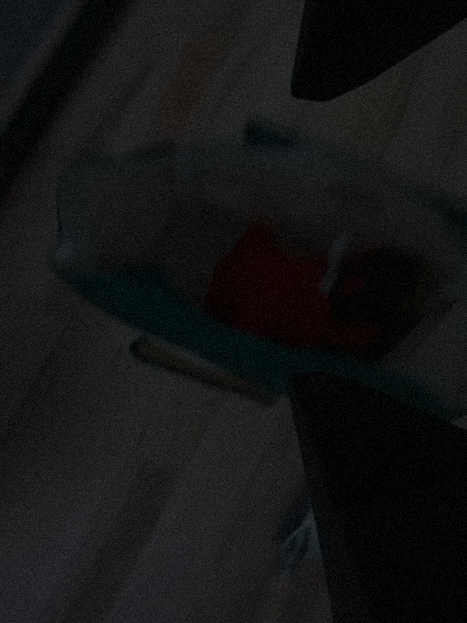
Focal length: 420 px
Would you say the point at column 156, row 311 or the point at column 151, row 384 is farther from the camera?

point at column 151, row 384

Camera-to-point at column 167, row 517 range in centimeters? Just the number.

31.8

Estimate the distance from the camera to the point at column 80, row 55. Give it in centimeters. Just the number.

31.9

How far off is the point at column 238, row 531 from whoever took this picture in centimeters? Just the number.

31.7

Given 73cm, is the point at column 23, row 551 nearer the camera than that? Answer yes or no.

Yes.

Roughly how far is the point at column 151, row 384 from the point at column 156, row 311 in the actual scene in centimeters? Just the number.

15.6

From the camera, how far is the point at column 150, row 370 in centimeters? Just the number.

32.2

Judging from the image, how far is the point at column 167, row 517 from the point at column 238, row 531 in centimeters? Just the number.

5.1

